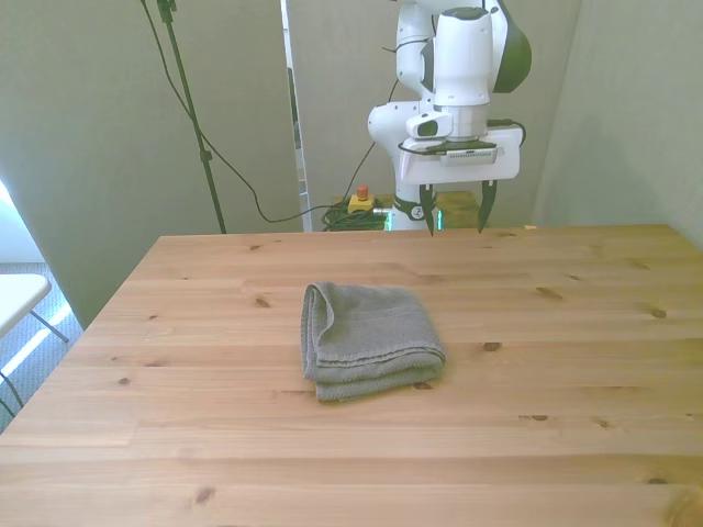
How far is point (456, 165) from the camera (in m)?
0.71
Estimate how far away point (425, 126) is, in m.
0.67
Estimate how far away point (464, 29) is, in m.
0.61
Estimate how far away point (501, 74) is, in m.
0.71
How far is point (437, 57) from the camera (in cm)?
64.5
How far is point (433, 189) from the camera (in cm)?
73.8
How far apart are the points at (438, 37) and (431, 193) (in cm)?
23.6
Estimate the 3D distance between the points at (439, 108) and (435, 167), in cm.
9.3
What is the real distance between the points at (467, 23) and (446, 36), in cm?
3.2
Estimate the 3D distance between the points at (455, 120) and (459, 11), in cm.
14.6
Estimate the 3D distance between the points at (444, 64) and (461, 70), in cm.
2.9
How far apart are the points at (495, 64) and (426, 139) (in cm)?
16.8
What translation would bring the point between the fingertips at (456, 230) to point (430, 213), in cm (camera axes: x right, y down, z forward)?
-5.2, -2.7, -2.6
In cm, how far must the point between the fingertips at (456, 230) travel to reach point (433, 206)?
6.8
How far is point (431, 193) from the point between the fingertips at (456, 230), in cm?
9.0
